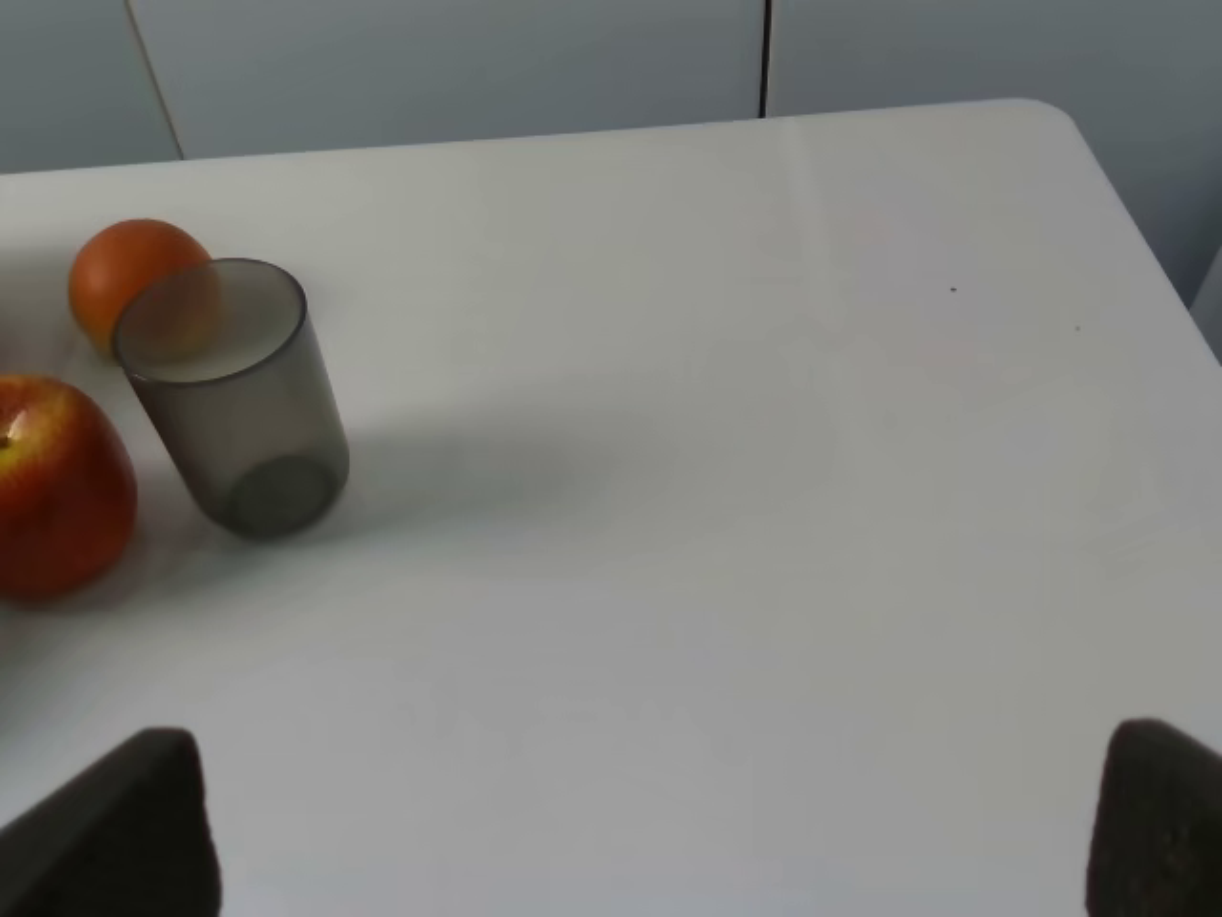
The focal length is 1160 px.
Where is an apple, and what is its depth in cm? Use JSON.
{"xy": [65, 467], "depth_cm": 43.2}
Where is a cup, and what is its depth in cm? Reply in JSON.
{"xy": [218, 354], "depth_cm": 42.4}
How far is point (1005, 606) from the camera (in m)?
0.445
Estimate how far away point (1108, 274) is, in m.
0.583
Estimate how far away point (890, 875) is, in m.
0.375
